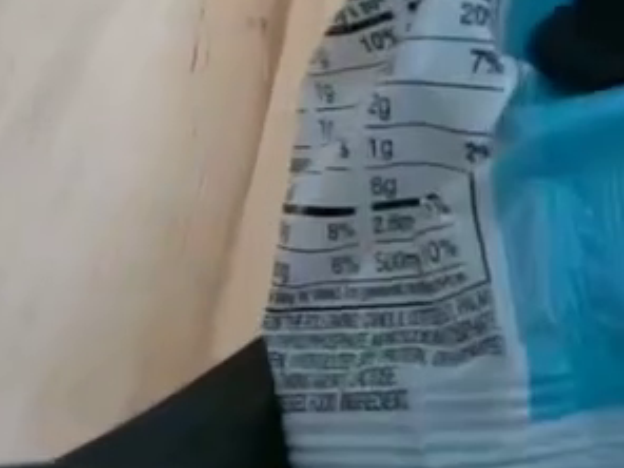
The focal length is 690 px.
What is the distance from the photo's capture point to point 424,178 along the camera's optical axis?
0.07m

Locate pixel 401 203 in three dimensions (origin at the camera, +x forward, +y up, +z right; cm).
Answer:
(6.8, 0.3, 0.9)

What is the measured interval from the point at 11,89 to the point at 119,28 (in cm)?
4.5

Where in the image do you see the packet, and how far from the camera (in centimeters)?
(490, 306), 6.3 centimeters

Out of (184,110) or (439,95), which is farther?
(184,110)

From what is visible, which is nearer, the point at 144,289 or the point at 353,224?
the point at 353,224

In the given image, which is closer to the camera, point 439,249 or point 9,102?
point 439,249

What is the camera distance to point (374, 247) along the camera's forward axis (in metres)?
0.07

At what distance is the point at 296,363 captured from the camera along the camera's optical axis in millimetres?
73

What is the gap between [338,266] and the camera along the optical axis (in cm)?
7.2

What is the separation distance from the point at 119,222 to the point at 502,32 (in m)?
0.18

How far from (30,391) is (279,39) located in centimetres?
15.9

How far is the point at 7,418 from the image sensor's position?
200mm

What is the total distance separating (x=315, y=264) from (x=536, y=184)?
25 mm

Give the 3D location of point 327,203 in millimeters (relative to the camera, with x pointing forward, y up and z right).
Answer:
(73, 3, 2)

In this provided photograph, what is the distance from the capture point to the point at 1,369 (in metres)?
0.20

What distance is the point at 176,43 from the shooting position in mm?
265

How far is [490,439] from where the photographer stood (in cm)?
6.2
